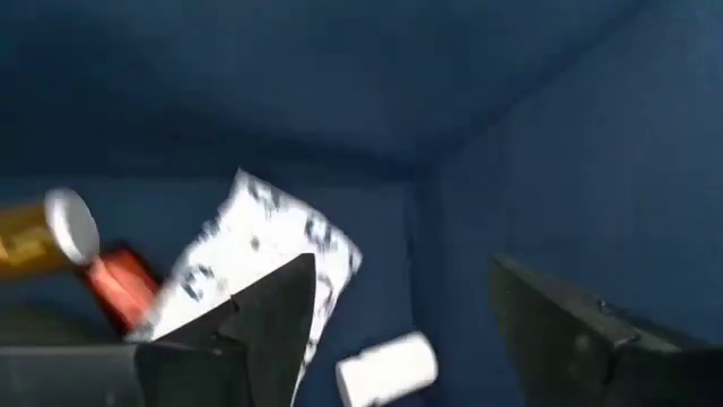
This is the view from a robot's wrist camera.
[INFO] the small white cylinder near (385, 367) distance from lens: 25.9 centimeters
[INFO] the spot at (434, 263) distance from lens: 29.1 centimeters
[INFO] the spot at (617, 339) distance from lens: 5.8 centimeters
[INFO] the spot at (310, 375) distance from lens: 26.5 centimeters
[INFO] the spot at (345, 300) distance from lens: 28.5 centimeters
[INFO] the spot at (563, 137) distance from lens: 20.6 centimeters
